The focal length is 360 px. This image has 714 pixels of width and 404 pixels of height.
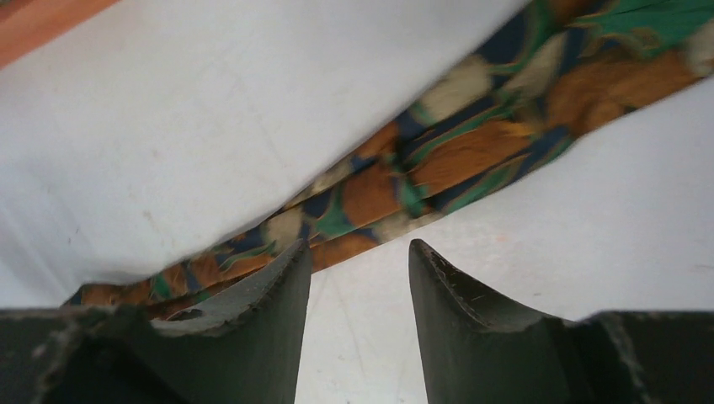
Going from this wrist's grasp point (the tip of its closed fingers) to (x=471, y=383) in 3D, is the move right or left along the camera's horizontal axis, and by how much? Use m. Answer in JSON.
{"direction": "right", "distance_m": 0.021}

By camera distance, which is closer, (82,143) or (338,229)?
(338,229)

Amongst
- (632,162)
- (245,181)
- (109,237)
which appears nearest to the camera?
(632,162)

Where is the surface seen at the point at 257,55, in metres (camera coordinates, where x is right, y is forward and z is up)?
(-0.063, 0.220, 0.090)

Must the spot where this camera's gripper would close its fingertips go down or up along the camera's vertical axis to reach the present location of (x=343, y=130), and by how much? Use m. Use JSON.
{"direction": "up", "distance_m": 0.062}

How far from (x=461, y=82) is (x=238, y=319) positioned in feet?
0.507

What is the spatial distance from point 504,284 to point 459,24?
15.4 centimetres

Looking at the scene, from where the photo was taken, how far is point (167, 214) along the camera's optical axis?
1.044 feet

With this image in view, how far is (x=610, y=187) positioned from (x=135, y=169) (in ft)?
1.124

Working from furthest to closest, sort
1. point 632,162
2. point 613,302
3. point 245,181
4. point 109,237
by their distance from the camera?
point 109,237
point 245,181
point 613,302
point 632,162

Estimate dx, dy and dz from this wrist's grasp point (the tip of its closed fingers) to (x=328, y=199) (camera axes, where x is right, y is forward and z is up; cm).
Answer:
(-1.9, 8.2, 2.0)

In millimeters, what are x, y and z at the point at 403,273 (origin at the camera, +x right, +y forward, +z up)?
(30, 252, -50)

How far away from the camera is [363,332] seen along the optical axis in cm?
29.2

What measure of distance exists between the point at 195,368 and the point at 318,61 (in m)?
0.189

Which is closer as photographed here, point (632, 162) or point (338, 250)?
point (632, 162)

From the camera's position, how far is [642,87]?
6.03 inches

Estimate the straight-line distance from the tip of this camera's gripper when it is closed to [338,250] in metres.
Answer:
0.107

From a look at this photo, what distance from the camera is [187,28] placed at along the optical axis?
230mm

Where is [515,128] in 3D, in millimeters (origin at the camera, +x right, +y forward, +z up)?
(72, 168, 35)

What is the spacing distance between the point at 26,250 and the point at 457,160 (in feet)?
1.792

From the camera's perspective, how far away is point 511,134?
0.557 feet

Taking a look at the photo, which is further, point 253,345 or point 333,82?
point 333,82

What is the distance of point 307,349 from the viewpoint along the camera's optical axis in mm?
329

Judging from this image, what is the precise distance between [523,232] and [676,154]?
0.078 metres

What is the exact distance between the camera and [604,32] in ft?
0.471

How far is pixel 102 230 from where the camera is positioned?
1.205 feet

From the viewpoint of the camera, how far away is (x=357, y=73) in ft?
0.666
